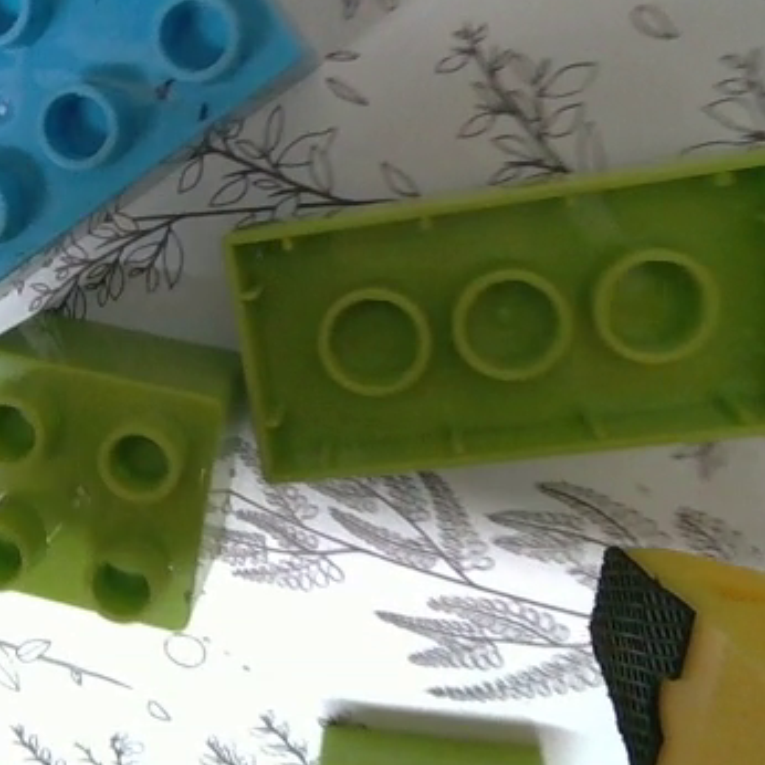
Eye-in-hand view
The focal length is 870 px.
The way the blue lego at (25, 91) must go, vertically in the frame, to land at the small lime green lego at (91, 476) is down.
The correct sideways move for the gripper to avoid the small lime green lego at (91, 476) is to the right.
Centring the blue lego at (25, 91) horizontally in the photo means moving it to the right.
